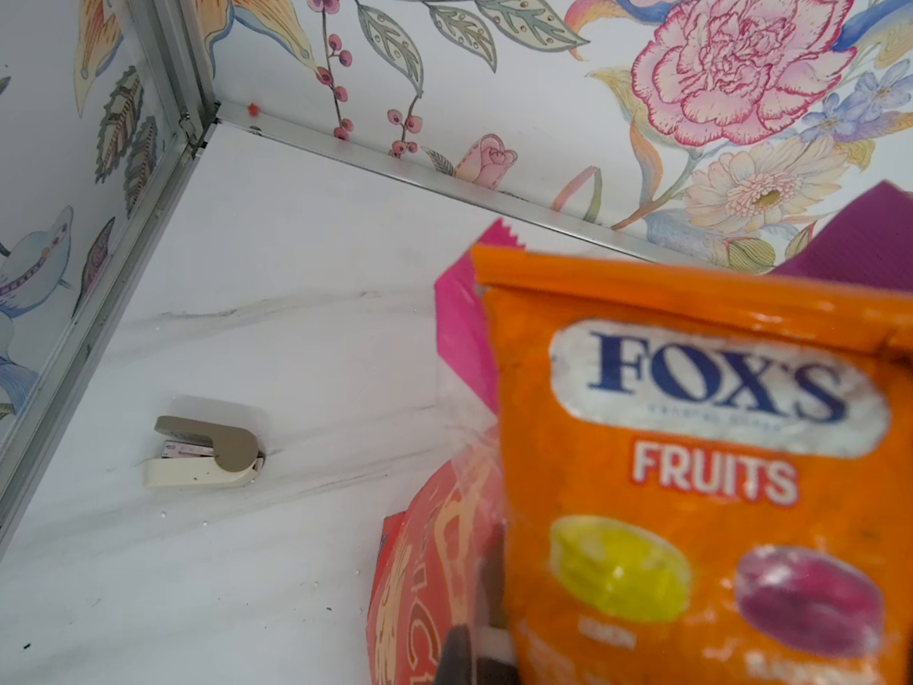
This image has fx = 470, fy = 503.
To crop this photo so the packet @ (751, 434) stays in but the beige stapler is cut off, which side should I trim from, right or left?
left
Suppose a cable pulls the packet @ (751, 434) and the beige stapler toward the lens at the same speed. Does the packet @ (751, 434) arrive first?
yes
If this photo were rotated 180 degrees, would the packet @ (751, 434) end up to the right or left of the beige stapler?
left
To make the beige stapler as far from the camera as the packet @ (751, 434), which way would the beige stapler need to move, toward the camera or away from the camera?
toward the camera
